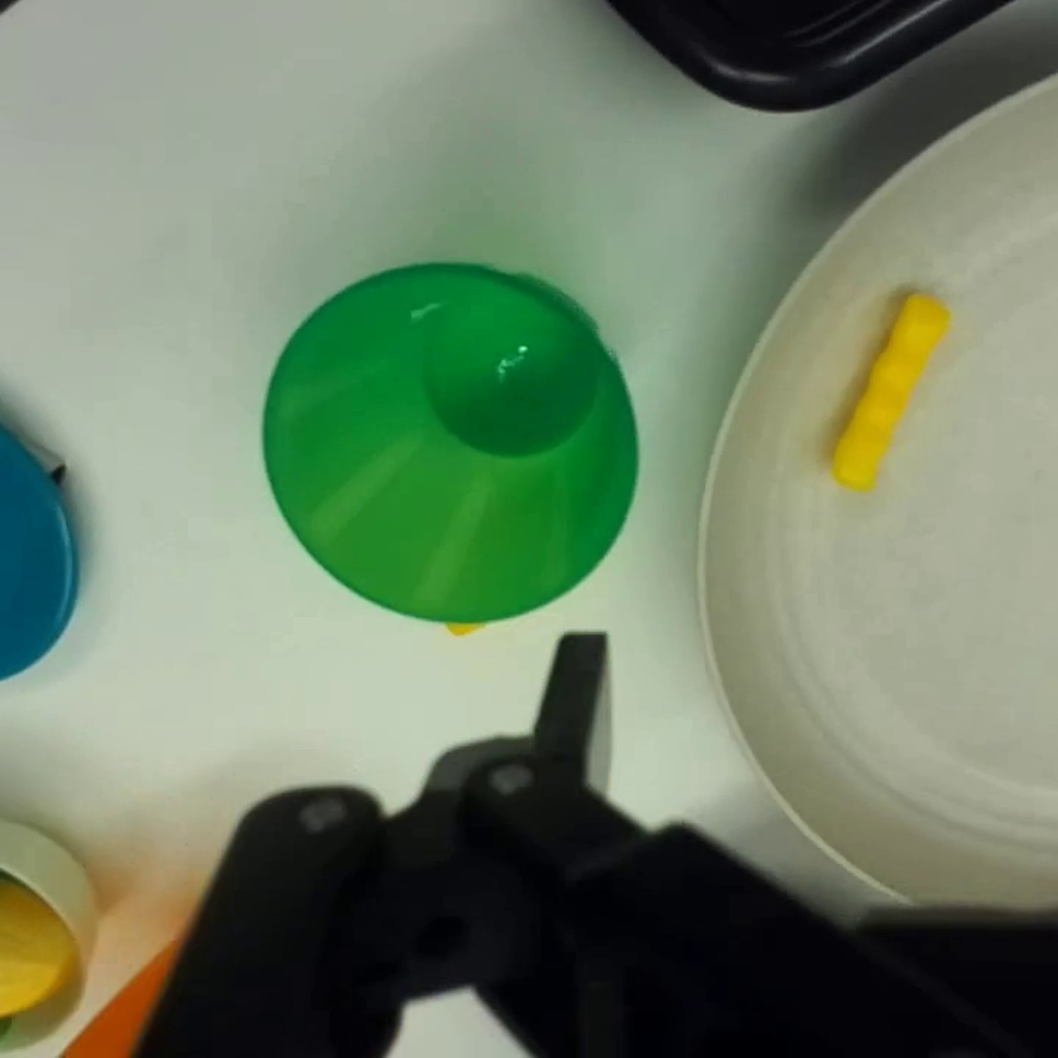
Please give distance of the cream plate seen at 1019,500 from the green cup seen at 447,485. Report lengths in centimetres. 15.8 centimetres
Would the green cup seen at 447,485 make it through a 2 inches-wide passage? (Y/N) N
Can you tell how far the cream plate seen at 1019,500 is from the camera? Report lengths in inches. 11.9 inches
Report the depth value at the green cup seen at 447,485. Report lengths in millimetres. 282 millimetres
